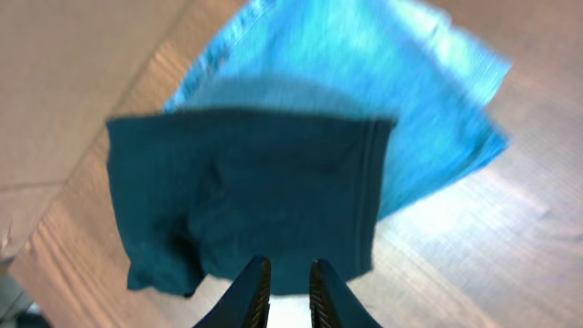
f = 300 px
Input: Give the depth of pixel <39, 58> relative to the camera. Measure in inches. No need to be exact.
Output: 12
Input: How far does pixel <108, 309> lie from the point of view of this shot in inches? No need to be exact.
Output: 16
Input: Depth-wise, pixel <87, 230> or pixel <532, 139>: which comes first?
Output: pixel <532, 139>
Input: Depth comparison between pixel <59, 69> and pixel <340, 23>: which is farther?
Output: pixel <59, 69>
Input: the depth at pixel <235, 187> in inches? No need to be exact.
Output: 9
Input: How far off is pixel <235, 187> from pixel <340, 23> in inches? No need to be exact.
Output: 7
